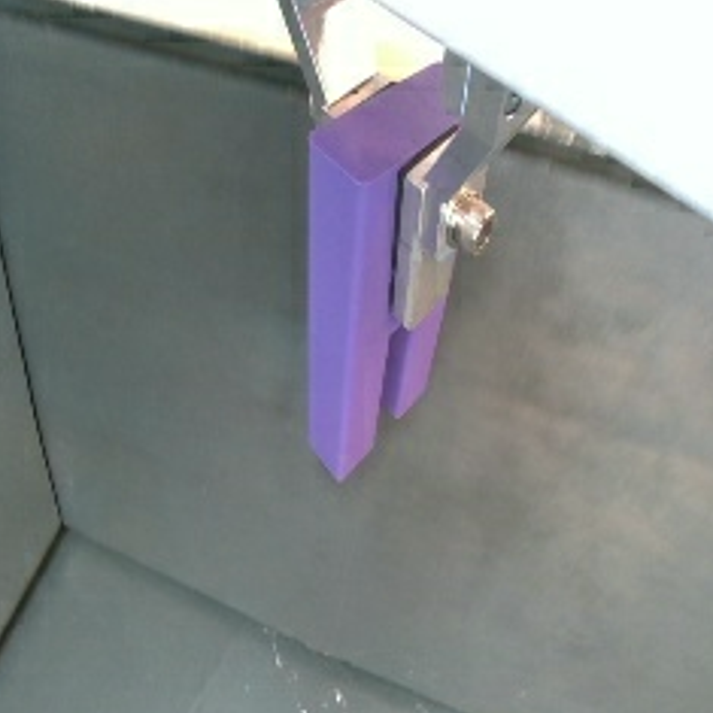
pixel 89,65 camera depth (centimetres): 24.6
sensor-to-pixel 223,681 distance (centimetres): 23.9
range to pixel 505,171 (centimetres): 21.3
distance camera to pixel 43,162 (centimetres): 25.3
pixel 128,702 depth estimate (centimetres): 23.2
